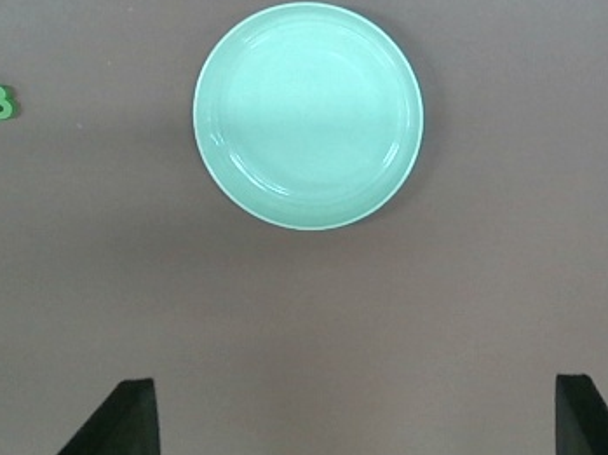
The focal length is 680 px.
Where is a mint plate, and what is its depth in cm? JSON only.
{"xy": [307, 117], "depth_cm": 60.2}
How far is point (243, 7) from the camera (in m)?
0.589
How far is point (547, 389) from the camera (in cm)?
64.9
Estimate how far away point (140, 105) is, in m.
0.606
